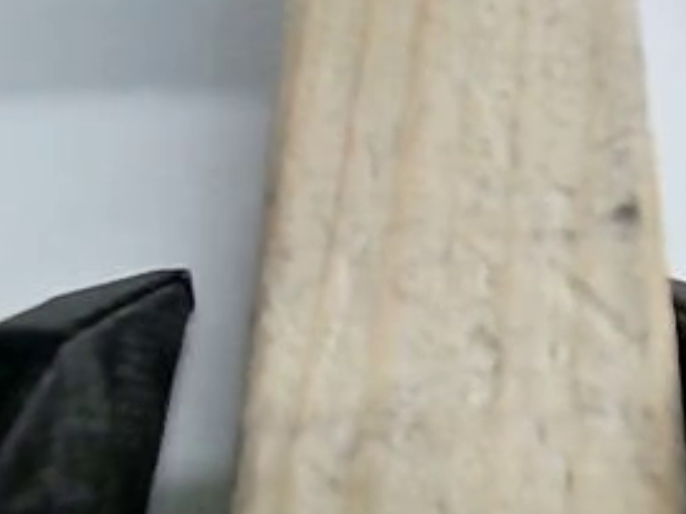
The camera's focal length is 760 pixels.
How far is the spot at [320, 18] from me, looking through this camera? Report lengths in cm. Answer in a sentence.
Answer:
The camera's distance to the spot at [320, 18] comes out to 8.8 cm.
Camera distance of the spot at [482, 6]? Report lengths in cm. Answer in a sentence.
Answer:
The image puts the spot at [482, 6] at a depth of 8.6 cm.
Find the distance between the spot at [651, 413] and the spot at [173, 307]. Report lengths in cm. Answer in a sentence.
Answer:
The estimated distance from the spot at [173, 307] to the spot at [651, 413] is 5.2 cm.
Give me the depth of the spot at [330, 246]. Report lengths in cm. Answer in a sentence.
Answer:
The image puts the spot at [330, 246] at a depth of 7.7 cm.
